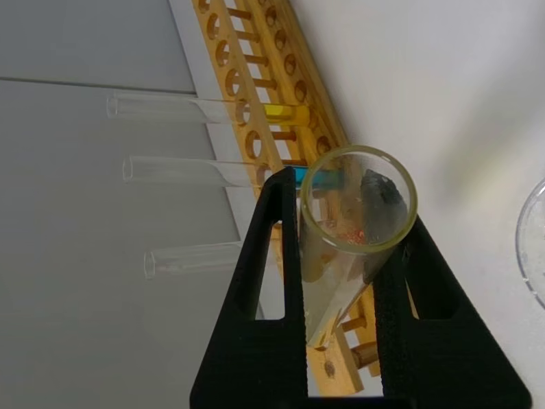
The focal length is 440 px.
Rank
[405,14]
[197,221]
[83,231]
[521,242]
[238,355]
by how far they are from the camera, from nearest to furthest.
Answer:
[238,355] → [521,242] → [405,14] → [83,231] → [197,221]

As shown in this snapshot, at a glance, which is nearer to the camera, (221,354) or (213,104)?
(221,354)

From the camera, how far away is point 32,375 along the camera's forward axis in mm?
386

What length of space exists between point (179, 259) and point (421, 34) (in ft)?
0.739

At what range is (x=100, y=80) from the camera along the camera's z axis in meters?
0.532

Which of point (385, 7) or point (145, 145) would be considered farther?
point (145, 145)

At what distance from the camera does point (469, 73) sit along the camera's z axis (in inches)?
11.00

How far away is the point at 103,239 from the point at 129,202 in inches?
2.06

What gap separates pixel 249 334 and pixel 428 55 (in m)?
0.281

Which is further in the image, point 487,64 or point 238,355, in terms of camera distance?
point 487,64

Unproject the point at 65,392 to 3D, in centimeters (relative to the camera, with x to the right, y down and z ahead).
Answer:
(-17.9, 16.3, 39.2)

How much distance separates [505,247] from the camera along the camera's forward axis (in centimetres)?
27.0

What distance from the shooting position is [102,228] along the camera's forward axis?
0.464 metres

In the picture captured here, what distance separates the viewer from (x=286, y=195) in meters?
0.118

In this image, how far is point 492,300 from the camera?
11.05 inches

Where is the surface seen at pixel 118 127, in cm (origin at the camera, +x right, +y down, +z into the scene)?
(-17.8, -9.0, 52.0)

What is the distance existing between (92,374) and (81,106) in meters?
0.287

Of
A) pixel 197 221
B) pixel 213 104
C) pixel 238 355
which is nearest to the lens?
pixel 238 355

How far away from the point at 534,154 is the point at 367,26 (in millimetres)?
167

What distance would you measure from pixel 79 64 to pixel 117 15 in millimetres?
103

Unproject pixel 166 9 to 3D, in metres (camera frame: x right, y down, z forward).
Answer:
(-0.151, -0.277, 0.633)

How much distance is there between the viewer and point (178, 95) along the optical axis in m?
0.583

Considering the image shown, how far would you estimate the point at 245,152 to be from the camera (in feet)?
1.142
